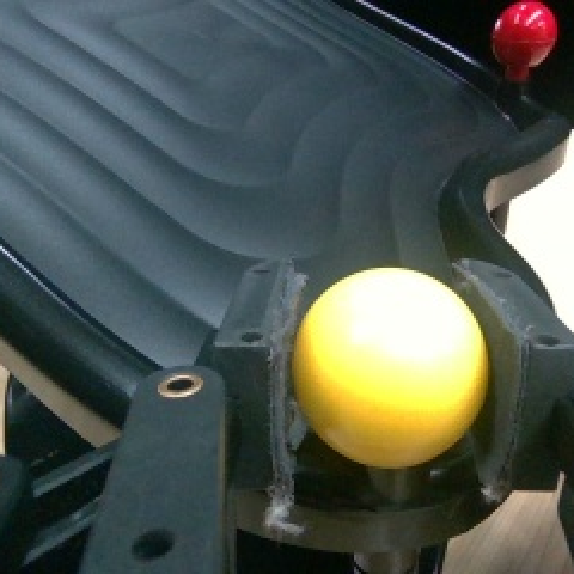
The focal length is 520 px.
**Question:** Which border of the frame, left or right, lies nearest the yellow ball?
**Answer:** right

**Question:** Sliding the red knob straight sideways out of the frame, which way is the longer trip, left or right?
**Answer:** left

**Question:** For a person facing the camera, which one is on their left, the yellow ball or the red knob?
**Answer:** the red knob

